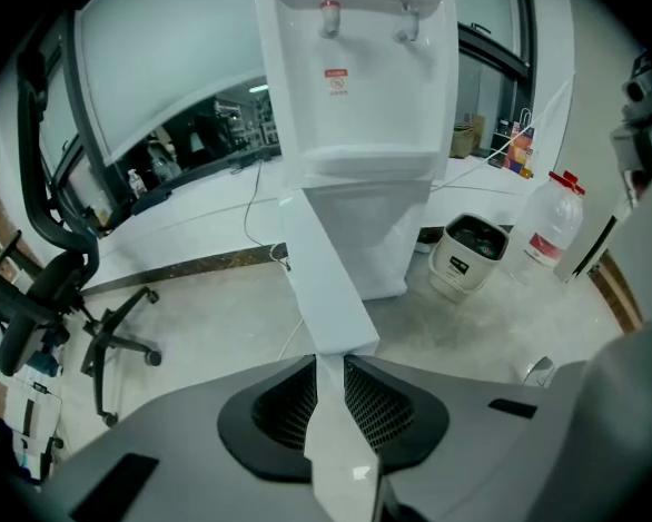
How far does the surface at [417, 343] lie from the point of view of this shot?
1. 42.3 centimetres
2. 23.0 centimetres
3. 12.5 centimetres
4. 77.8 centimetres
1
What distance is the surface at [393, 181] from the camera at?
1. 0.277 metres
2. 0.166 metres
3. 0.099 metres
1
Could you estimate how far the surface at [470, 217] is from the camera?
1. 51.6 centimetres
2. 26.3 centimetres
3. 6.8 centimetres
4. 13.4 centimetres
1
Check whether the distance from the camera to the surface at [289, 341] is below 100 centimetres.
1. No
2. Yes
2
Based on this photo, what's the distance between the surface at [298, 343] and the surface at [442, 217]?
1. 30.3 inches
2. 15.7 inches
1
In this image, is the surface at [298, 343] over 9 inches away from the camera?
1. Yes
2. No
1
